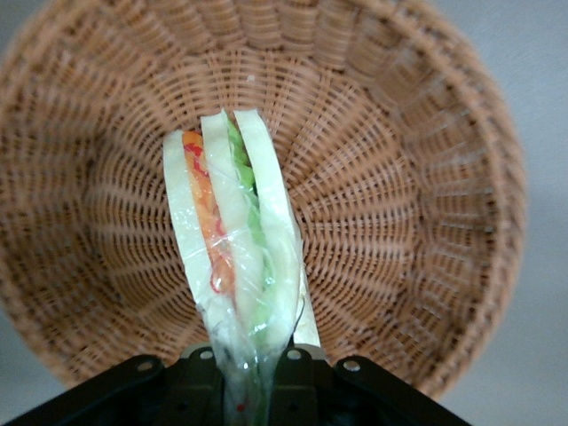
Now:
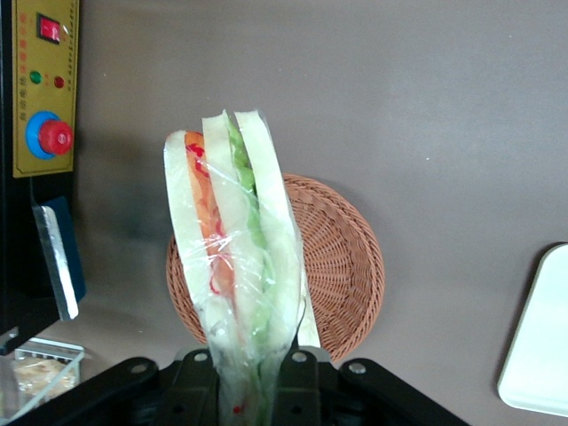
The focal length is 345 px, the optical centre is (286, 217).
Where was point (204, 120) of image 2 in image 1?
moved
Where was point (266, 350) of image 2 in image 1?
moved
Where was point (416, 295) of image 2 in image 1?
[539, 289]
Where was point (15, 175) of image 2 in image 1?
out of view
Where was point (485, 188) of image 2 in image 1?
out of view
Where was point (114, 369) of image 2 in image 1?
on the gripper
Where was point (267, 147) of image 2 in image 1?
moved
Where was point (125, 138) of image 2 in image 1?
out of view
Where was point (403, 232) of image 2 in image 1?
[536, 153]
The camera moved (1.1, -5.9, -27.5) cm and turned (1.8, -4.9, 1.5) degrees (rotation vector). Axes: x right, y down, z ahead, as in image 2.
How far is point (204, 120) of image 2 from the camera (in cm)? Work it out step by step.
In image 1: it moved, so can't triangulate
Depth ≈ 16.7 cm
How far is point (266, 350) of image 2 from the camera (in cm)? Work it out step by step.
In image 1: it moved, so can't triangulate
Depth ≈ 12.6 cm
